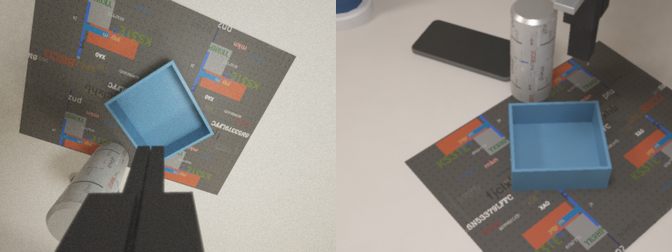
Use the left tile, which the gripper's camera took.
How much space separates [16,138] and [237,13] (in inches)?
14.20

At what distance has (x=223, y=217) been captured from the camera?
1.126 feet

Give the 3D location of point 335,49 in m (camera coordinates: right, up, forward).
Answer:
(0.222, 0.101, 0.248)

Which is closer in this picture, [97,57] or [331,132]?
[97,57]

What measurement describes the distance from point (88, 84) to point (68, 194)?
149 mm

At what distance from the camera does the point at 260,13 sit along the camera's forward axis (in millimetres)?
233

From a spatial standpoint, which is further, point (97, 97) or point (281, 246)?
point (281, 246)

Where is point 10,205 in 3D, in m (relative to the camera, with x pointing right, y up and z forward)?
(-0.277, -0.140, 0.330)

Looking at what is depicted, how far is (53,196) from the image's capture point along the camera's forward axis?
32.4cm

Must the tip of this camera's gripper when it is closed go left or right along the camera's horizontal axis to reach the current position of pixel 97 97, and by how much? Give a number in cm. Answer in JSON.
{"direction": "left", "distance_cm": 9.0}

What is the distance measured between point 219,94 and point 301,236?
332 millimetres

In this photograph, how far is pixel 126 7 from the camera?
0.748ft

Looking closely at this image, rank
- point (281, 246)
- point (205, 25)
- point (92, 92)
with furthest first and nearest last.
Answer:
point (281, 246) > point (92, 92) > point (205, 25)

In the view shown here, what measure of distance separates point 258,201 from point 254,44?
10.29 inches

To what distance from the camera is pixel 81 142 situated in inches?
11.33

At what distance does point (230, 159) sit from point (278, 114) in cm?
9.7

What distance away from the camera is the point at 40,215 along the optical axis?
33.8cm

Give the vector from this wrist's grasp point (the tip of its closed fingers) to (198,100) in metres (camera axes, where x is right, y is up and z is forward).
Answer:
(0.054, 0.058, 0.153)

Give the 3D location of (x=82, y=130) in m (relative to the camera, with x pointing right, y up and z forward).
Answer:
(-0.129, -0.008, 0.282)

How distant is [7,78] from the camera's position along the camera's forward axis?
25.7cm

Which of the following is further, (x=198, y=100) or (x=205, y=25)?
(x=198, y=100)

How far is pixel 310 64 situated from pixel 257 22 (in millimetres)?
96

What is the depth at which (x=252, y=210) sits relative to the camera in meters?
0.338

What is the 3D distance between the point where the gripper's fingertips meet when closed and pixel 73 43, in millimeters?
212

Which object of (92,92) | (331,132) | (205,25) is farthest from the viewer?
(331,132)

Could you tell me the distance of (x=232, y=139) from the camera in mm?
289

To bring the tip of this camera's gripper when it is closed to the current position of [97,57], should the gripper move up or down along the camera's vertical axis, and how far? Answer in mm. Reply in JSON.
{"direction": "up", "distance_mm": 112}
